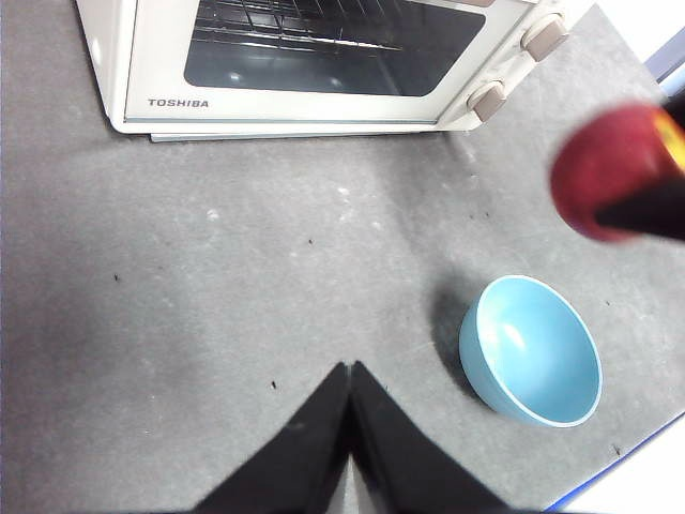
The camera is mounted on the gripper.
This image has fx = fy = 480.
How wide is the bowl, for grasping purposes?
119 mm
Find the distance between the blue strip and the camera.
405 mm
